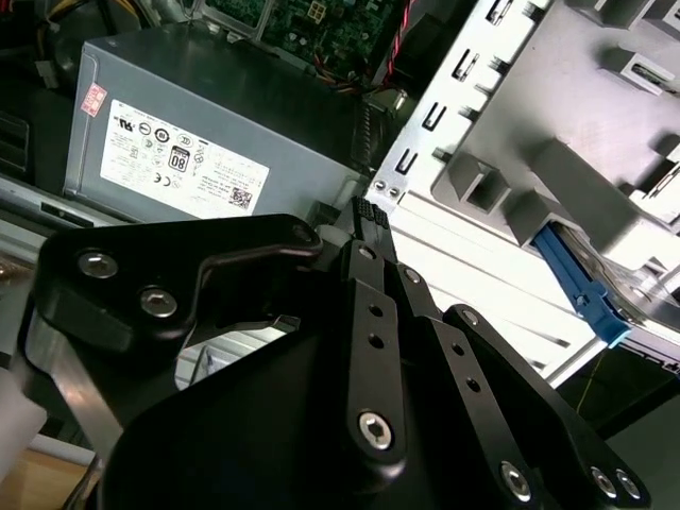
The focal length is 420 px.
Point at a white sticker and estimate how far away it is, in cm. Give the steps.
Pixel: (154, 158)
Opposite edges: (107, 137), (255, 203)
Span in pixels = √((255 - 107)² + (203 - 137)²) = 162 px
Physical span ≈ 7.7 cm
Distance from the camera = focal length × physical span / span in pixels = 420 × 7.7 / 162 = 20.0 cm
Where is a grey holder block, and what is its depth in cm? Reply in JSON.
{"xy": [480, 185], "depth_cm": 35.2}
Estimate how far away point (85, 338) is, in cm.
6.9
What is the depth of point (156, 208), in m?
0.220
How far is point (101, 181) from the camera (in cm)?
21.3
